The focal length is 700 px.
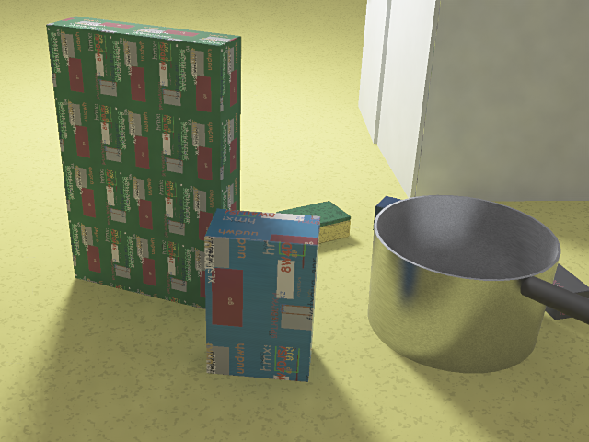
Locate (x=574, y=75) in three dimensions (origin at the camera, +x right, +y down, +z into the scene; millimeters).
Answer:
(417, -217, 1047)

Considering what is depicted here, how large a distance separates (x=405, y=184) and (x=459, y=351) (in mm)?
463

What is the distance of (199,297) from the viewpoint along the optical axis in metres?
0.815

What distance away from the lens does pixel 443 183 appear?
1.105 metres

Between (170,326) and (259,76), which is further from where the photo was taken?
(259,76)

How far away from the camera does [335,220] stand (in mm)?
970

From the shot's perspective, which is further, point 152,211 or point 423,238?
point 423,238

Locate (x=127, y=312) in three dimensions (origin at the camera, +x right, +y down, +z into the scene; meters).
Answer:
(-0.192, 0.105, 0.808)

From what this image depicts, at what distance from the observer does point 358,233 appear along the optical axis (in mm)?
1009

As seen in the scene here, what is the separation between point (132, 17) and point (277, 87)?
0.898 metres

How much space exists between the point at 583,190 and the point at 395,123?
325 mm

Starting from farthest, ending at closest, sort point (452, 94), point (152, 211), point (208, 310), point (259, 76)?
1. point (259, 76)
2. point (452, 94)
3. point (152, 211)
4. point (208, 310)

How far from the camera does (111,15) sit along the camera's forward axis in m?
2.352

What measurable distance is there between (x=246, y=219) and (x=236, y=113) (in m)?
0.130

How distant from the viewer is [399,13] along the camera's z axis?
3.828ft

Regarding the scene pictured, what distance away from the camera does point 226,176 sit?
0.752 metres

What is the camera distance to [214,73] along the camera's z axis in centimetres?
68.9

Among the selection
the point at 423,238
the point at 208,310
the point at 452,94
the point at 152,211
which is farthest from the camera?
the point at 452,94

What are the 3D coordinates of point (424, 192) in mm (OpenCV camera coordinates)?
(205, -44, 1109)

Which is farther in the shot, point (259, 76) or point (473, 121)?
point (259, 76)

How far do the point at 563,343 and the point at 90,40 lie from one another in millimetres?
608

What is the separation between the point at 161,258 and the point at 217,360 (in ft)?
0.523

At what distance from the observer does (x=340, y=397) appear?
0.693m
